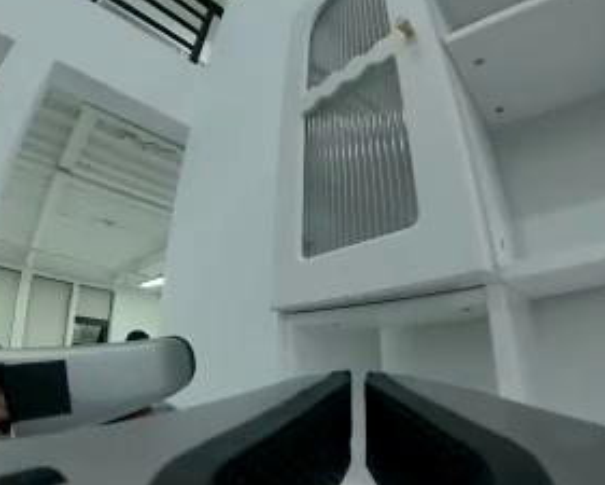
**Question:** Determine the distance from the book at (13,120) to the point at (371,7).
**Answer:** I can't tell, because I don't see any book.

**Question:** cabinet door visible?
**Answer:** yes

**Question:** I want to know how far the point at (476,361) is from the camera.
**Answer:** 45.7 centimetres

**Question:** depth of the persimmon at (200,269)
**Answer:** No persimmon in view, so I can't say.

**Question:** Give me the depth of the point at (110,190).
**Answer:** 275.3 centimetres

